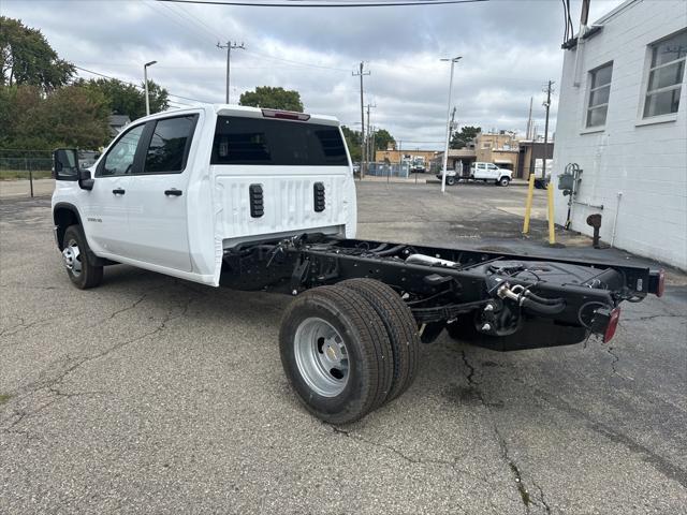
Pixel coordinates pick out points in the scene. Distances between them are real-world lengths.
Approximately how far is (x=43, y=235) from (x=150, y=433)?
969 centimetres

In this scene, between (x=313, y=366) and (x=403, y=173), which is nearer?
(x=313, y=366)

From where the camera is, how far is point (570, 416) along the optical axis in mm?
3459

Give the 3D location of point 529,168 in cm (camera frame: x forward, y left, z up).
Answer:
(6250, -2333, 1109)

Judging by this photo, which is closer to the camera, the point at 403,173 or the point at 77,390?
the point at 77,390

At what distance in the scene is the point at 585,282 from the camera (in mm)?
3203

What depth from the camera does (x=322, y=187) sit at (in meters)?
5.45

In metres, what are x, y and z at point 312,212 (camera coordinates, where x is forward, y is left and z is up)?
(5.39, 0.33, 0.48)

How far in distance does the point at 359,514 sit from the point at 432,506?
1.24 feet

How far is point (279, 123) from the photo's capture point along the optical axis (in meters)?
5.04

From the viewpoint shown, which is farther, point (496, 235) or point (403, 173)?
point (403, 173)

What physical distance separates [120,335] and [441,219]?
478 inches

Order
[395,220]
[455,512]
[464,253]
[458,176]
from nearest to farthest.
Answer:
1. [455,512]
2. [464,253]
3. [395,220]
4. [458,176]

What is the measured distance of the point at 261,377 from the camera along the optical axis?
3.98m

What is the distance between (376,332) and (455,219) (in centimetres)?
1330

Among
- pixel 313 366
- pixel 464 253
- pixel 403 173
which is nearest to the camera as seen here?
pixel 313 366

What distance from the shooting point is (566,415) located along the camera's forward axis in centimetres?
347

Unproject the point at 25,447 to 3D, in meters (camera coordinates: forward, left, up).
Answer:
(2.98, 1.90, -1.14)

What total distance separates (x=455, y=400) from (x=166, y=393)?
84.0 inches

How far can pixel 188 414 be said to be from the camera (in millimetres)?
3391

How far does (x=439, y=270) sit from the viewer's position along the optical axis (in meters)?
3.46

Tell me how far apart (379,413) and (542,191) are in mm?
37577

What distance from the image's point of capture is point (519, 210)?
63.7 feet
